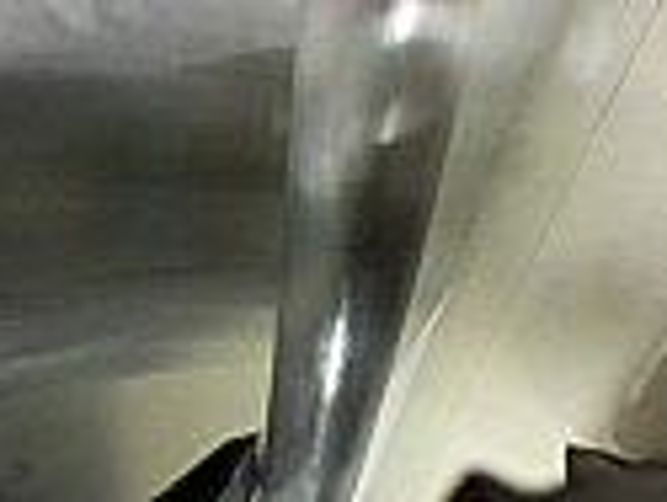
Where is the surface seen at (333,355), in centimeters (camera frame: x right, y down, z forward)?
(0.0, 2.1, 9.9)

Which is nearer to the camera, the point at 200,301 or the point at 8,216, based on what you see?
the point at 8,216

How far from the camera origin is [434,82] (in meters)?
0.087

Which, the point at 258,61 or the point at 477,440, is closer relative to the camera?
the point at 258,61

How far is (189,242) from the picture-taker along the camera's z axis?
0.768 ft

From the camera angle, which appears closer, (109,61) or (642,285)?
(109,61)

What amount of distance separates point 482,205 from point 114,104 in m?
0.750

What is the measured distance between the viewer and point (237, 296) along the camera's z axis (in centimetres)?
27.7

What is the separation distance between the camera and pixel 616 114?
0.697 m

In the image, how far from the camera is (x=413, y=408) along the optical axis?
112.2 centimetres

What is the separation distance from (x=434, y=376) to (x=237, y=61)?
0.968m

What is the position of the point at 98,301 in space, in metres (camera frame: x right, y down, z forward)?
(-0.105, 0.023, 0.218)

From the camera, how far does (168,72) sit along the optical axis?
0.175 meters

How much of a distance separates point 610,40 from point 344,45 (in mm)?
747

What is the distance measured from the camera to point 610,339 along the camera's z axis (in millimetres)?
819

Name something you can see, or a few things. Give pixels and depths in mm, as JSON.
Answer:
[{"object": "bar", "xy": [333, 269], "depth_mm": 95}]

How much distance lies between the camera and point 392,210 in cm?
9.3
